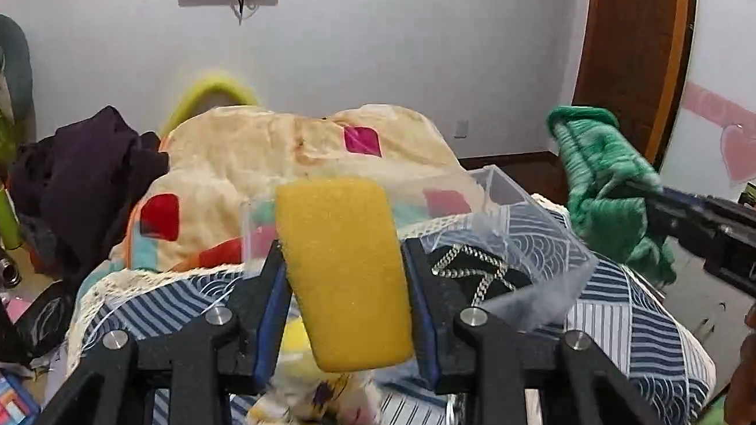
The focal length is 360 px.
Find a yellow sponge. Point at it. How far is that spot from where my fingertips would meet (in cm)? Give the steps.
Where the fingertips would meet: at (348, 253), depth ≈ 13.1 cm
Yellow sponge: at (337, 236), depth ≈ 10.7 cm
Ahead = object depth - fingertip depth = 10.7 - 13.1 = -2.4 cm
Right of the fingertips ≈ -0.3 cm
Down from the fingertips ≈ -1.2 cm
Total distance = √(ahead² + right² + down²) = √((-2.4)² + (-0.3)² + (-1.2)²) = 2.7 cm
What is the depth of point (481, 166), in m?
2.045
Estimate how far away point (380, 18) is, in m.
1.488
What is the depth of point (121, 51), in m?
1.184
